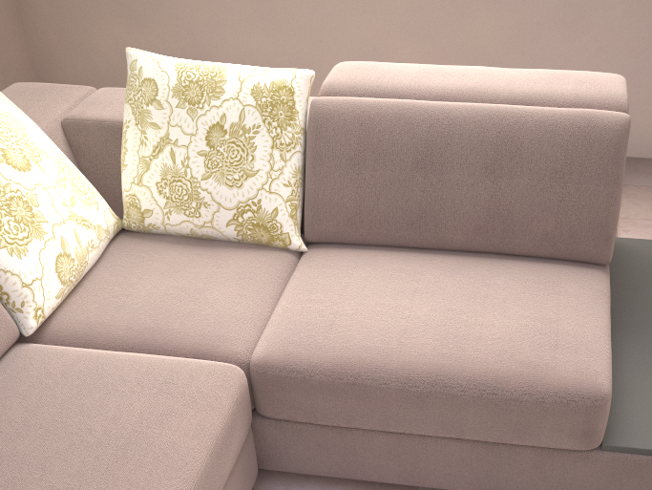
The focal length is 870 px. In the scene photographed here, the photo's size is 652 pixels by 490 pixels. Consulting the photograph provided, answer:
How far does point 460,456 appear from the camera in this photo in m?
1.89

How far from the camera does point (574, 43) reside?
11.8ft

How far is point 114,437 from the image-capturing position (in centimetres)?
166

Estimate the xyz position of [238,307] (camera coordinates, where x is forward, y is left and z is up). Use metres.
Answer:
(2.07, 0.20, -0.14)

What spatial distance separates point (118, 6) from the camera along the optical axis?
13.1ft

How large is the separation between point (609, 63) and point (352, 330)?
84.1 inches

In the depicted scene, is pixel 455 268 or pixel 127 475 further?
pixel 455 268

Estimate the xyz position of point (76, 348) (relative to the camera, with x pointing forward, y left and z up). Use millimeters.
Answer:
(1973, 553, -226)

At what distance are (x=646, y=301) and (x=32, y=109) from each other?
1.76m

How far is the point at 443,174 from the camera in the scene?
7.32 ft

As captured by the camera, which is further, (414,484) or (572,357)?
(414,484)

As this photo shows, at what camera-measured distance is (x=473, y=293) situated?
2.06 m

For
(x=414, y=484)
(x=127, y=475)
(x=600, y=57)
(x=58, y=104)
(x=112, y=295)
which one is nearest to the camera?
(x=127, y=475)

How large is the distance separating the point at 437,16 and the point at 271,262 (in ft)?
5.87

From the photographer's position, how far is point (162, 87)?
2.38 meters

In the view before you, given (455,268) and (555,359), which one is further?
(455,268)

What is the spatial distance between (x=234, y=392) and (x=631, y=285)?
1.19 meters

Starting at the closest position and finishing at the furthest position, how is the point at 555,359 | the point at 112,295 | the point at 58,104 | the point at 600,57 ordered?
the point at 555,359, the point at 112,295, the point at 58,104, the point at 600,57

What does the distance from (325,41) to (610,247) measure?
6.52ft

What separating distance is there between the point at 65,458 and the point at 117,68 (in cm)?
278

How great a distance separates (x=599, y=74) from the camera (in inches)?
94.6

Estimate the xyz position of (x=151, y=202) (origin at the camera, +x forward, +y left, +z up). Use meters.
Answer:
(2.36, 0.44, 0.10)

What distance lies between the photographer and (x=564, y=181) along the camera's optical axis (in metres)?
2.17
